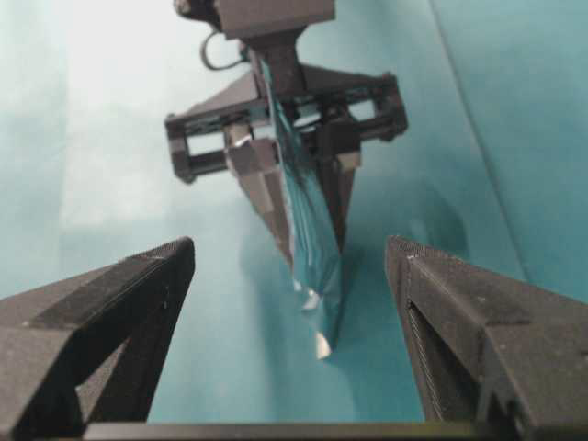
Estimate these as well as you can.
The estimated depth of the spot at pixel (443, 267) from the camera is 118 mm.
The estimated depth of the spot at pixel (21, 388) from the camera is 79 mm.
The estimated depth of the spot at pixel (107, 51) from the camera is 544 mm.
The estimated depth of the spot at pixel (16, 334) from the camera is 89 mm.
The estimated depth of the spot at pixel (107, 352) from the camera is 105 mm.
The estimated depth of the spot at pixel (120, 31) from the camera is 553 mm.
